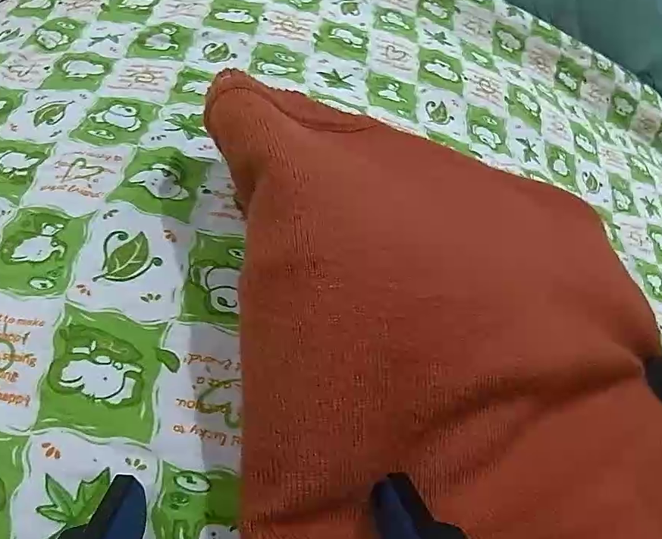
orange knitted garment in frame:
yes
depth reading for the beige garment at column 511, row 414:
no beige garment visible
the point at column 186, row 26 camera distance:
11.5 in
